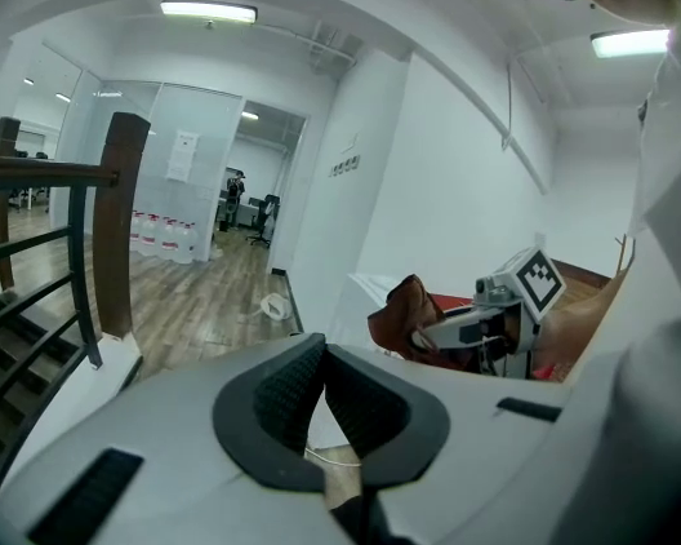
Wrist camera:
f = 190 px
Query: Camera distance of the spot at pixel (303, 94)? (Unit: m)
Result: 2.08 meters
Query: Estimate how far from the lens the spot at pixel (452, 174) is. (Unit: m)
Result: 1.05 meters
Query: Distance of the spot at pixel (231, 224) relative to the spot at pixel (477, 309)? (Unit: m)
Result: 5.88 meters
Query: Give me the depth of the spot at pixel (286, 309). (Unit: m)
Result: 1.92 meters
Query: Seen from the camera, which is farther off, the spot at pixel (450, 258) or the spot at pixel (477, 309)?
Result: the spot at pixel (450, 258)
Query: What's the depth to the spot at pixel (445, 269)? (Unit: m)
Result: 1.28 meters
